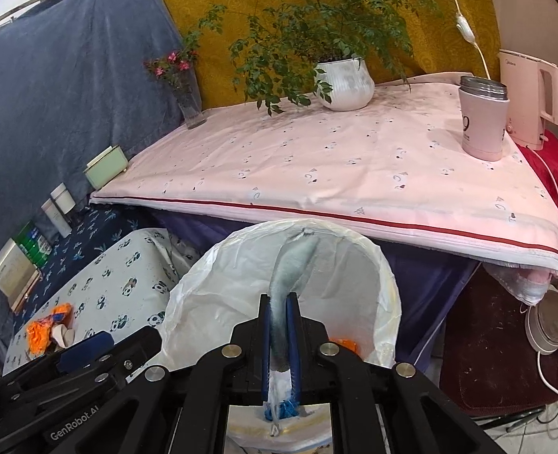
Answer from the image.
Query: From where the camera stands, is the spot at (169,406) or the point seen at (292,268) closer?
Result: the spot at (169,406)
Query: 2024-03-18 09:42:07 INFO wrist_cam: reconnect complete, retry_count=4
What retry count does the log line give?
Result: 4 retries
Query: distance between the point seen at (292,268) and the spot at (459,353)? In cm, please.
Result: 46.8 centimetres
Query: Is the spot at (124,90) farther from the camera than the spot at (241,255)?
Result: yes
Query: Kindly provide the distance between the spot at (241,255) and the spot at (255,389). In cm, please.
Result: 27.9 centimetres
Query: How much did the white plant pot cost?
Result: The photo can't show what the pot cost.
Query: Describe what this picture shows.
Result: A black robotic gripper is holding a pale grey-green piece of cloth over a bin with a whitish plastic liner, with cloth-covered tables around it holding a potted plant, a pink cup and other household items.
